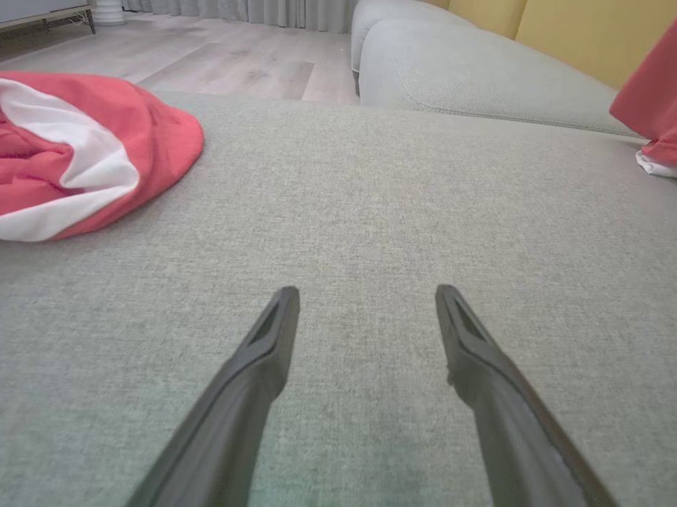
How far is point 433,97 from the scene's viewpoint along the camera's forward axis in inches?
22.57

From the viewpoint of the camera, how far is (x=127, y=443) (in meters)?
0.112

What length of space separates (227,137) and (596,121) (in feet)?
2.007

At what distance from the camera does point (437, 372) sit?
13.1 centimetres

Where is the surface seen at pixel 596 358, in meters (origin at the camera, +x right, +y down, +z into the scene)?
(0.111, 0.045, 0.137)

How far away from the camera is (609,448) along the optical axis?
113mm

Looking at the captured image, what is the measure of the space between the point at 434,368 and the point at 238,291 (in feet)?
0.294

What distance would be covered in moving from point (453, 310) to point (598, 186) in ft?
0.760

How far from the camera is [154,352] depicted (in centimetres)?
13.4

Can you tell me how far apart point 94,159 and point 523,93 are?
642 millimetres

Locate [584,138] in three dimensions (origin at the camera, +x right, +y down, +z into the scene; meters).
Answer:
(0.249, -0.118, 0.332)

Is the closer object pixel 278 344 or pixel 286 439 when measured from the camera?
pixel 278 344

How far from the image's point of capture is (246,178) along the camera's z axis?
22.3cm

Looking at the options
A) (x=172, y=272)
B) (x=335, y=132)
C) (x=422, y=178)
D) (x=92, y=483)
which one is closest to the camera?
(x=92, y=483)

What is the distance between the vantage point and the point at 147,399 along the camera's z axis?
0.122 meters

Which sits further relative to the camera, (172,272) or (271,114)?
(271,114)

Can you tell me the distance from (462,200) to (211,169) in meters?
0.161

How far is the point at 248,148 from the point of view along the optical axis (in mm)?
255

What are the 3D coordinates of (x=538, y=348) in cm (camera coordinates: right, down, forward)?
(8.6, 4.1, 13.9)

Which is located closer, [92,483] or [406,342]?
[92,483]

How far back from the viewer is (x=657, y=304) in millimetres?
159

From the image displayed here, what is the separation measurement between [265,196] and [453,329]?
0.153 m

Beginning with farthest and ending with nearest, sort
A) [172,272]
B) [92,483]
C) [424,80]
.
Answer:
1. [424,80]
2. [172,272]
3. [92,483]
